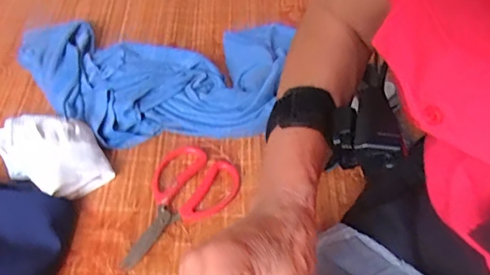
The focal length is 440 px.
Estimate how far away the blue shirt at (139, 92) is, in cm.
63.0
